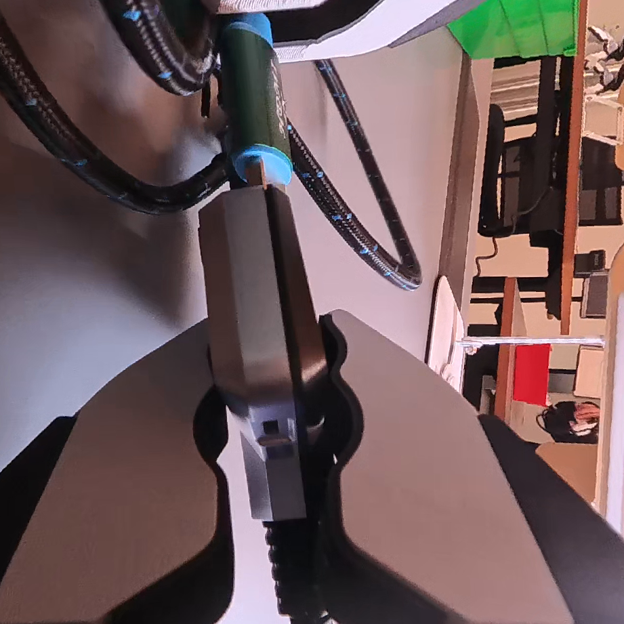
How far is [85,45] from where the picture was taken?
135 mm

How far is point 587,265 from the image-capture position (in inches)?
72.89

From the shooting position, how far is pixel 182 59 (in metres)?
0.095

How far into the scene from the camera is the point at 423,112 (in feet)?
1.460

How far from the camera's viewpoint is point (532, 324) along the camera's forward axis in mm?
3344

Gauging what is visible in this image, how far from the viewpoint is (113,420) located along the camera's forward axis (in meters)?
0.090

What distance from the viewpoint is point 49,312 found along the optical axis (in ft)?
0.407

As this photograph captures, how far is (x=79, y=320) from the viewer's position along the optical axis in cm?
13.2

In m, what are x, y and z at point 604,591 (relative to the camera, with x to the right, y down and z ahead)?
(0.035, 0.034, 0.066)

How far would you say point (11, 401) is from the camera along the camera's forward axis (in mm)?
114
